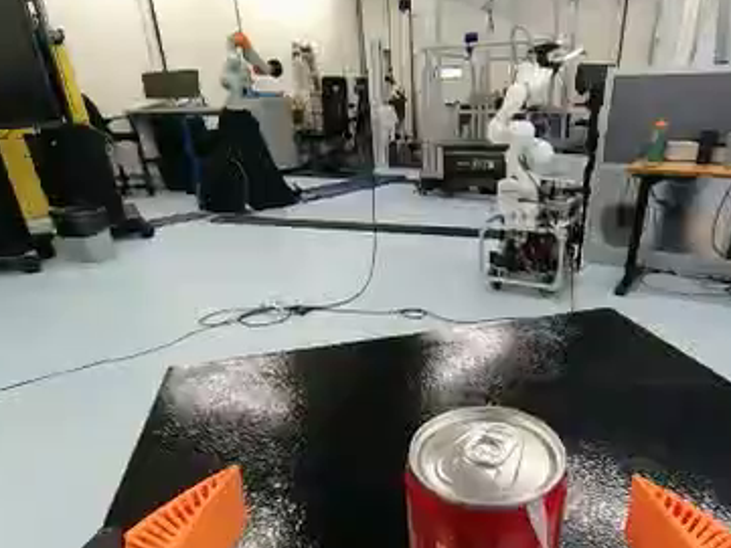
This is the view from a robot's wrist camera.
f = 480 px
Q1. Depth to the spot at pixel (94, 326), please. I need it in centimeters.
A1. I'd estimate 275.8 cm.

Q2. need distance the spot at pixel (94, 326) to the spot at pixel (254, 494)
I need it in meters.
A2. I get 2.781 m.

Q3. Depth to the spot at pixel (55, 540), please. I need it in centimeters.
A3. Somewhere near 127.0 cm.

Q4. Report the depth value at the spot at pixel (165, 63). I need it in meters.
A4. Close to 6.942 m.

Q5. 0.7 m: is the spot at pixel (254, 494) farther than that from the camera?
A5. No

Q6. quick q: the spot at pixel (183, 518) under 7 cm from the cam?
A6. No

